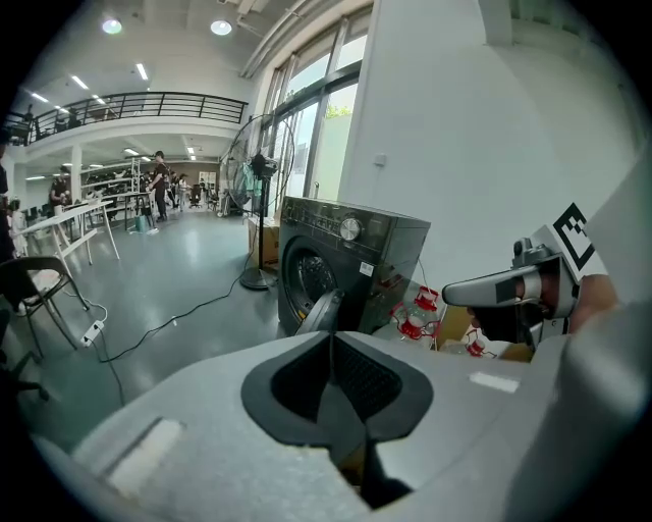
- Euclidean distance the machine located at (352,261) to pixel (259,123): 4563 mm
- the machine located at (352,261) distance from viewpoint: 452 mm
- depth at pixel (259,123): 2946 mm
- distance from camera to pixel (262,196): 1172 mm
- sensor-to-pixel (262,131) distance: 3033 mm
